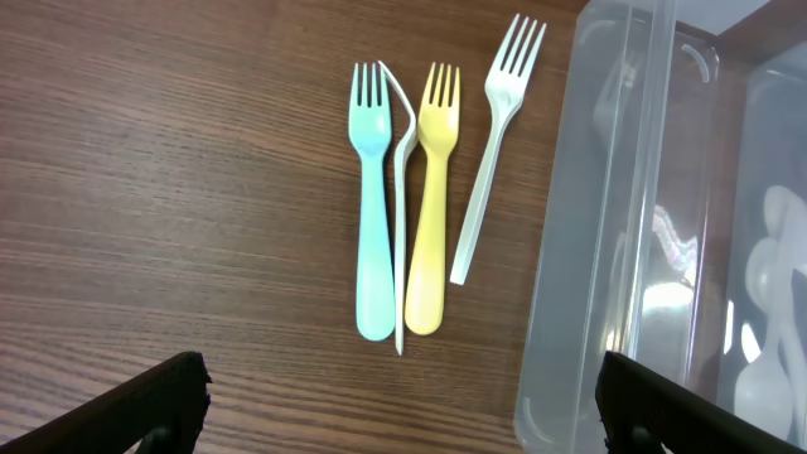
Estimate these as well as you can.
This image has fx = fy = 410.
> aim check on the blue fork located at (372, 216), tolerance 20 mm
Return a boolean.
False
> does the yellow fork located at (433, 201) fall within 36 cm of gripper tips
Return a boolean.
True
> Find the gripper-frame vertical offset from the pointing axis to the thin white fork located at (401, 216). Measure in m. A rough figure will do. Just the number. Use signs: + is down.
0.03
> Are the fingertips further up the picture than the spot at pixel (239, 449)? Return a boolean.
True
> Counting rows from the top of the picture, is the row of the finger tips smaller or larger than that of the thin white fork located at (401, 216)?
Larger
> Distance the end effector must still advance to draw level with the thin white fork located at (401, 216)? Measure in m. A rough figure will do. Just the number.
0.15
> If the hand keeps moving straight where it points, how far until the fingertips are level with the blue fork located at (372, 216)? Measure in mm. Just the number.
142
